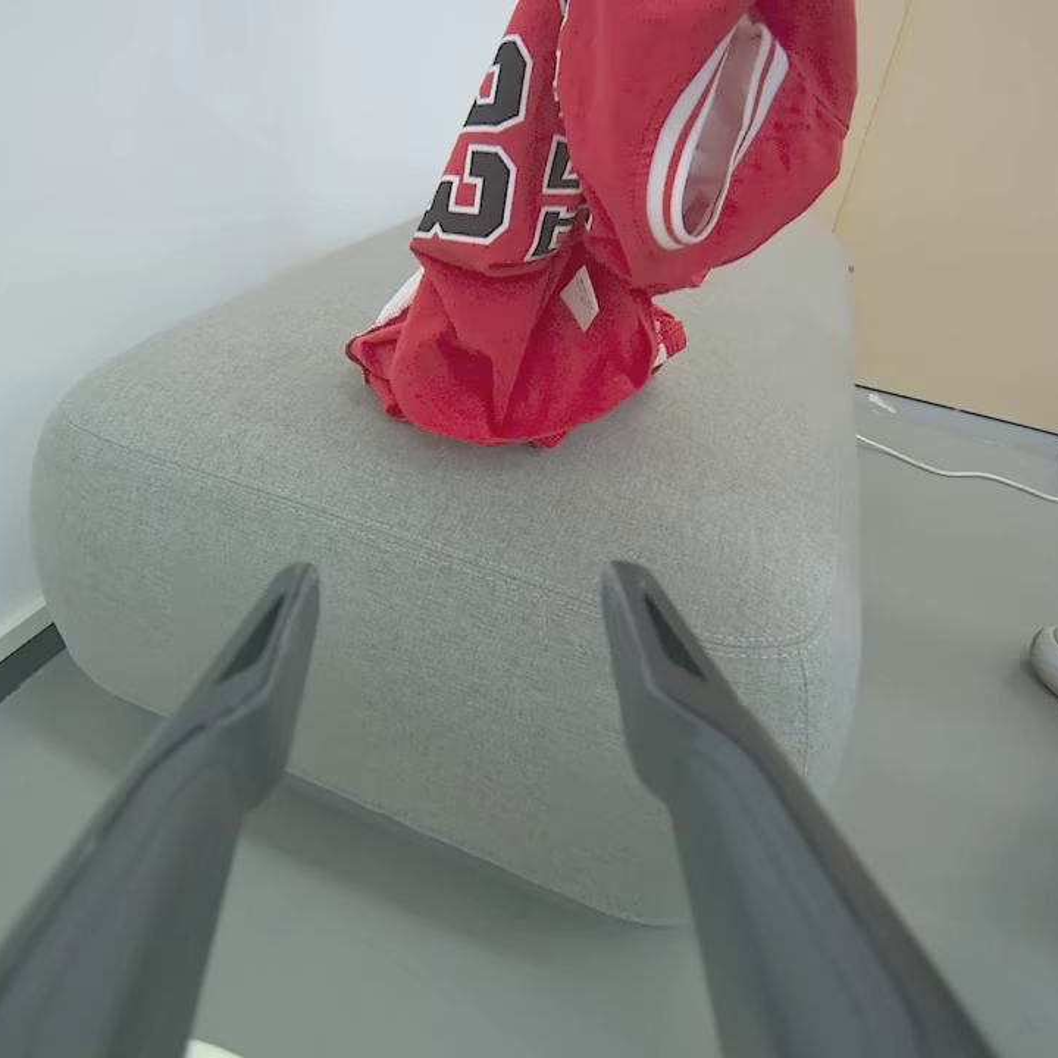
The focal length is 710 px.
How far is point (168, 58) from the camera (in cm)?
59.8
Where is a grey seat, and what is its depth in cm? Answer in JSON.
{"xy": [229, 468], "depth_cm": 42.3}
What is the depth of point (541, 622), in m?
0.377
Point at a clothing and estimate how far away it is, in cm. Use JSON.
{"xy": [713, 178], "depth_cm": 27.1}
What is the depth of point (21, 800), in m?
0.578
